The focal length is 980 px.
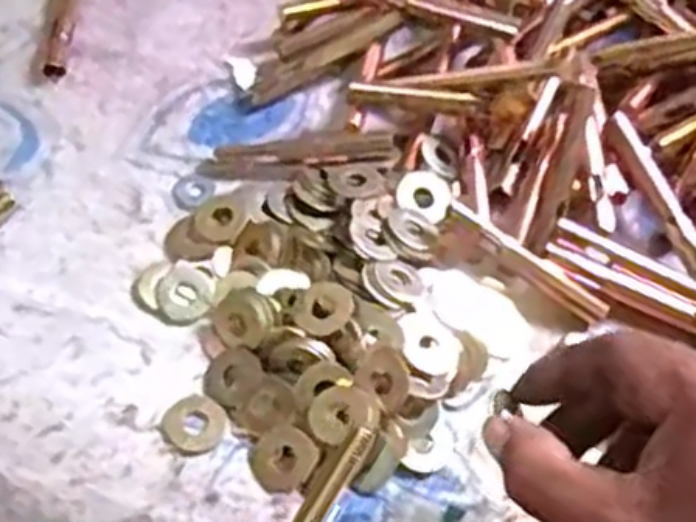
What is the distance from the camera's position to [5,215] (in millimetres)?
435

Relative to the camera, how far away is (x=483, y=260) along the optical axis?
0.442 meters

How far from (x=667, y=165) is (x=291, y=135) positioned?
0.586 feet

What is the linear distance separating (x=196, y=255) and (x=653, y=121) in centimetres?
22.8

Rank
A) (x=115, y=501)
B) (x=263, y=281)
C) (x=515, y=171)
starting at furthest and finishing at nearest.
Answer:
1. (x=515, y=171)
2. (x=263, y=281)
3. (x=115, y=501)

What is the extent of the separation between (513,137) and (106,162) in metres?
0.194

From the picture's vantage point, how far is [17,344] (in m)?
0.407

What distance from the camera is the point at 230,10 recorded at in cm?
51.8

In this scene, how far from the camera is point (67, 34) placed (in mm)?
487

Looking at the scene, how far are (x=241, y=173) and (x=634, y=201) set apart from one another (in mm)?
187

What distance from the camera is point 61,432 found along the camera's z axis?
1.274 ft

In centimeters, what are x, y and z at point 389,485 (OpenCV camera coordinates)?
(1.6, 8.9, 39.3)

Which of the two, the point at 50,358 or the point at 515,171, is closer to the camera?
the point at 50,358

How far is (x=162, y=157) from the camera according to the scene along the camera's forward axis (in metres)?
0.465

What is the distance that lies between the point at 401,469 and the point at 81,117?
0.228 meters

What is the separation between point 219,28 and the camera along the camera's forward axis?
51.0 cm

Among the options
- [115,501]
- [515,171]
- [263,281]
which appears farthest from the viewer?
[515,171]

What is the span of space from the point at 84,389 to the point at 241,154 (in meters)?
0.135

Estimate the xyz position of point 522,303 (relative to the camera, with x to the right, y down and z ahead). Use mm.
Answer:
(79, 19, 447)

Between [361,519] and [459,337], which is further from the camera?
[459,337]

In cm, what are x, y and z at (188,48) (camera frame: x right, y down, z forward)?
(-8.1, -10.7, 49.5)

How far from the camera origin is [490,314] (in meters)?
0.434

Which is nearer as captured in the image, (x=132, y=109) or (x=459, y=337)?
(x=459, y=337)
